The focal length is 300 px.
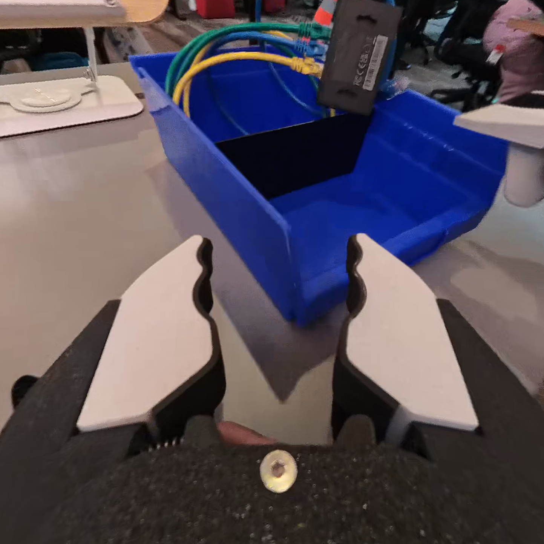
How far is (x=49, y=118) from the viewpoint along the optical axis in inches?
15.84

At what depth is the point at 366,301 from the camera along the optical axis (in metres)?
0.088

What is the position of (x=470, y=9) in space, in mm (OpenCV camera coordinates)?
(1107, -1464, 1588)

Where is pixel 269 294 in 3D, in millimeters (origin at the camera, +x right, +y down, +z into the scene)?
(-1, 16, 233)

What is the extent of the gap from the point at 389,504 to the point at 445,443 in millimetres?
18

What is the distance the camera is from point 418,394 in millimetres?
64

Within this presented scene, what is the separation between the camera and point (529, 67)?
1.420 meters

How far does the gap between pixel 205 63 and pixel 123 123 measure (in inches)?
7.84

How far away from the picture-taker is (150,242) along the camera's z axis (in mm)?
274

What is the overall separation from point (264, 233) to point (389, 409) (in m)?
0.126

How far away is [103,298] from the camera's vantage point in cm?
23.5

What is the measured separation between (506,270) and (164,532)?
32.6 cm

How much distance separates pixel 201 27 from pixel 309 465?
4355 mm

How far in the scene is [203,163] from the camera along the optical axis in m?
0.222

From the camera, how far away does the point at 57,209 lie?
0.296 meters

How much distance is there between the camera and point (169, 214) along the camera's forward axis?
300 mm

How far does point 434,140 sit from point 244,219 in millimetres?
199

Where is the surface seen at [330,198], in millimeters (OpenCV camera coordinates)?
(65, -81, 328)
